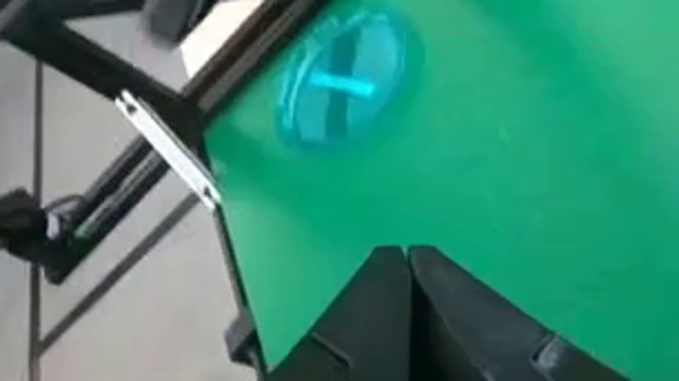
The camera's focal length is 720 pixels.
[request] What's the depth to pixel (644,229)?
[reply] Roughly 16.6in.
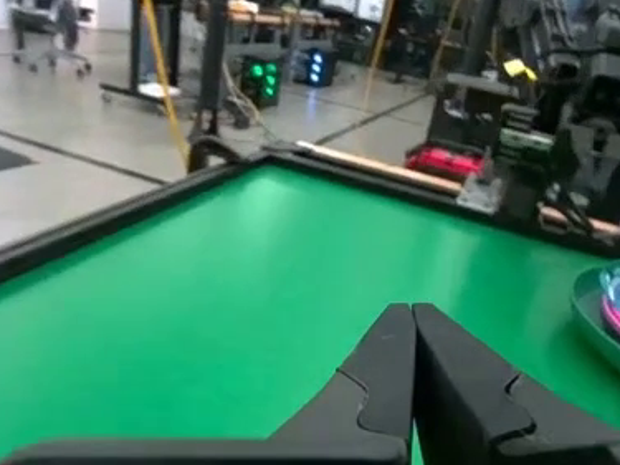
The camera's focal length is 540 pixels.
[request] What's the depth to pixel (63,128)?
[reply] Roughly 143.4in.
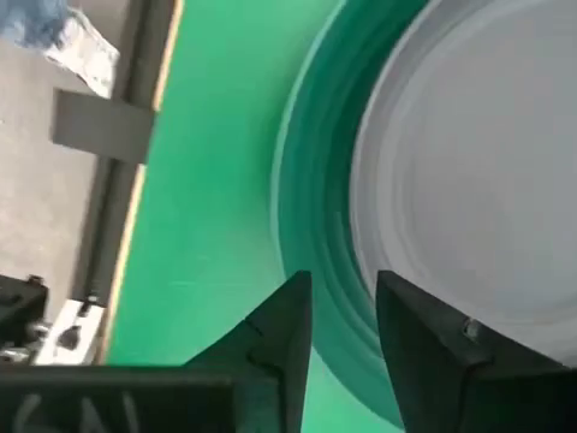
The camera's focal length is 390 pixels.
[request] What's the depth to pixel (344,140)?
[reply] Roughly 6.1in.
